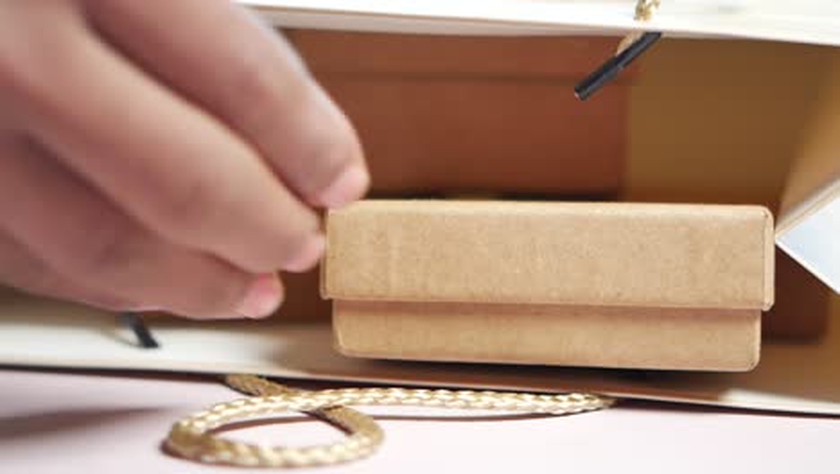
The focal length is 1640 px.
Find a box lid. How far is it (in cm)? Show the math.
Location: (550, 255)
Endpoints: (327, 252), (772, 255)
Apparent size = √((772 - 327)² + (255 - 252)²) = 445 px
Actual size ≈ 8.8 cm
Distance = focal length × actual size / apparent size = 1640 × 8.8 / 445 = 32.4 cm
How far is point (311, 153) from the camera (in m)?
0.26
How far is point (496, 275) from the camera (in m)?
0.33
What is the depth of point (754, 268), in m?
0.32
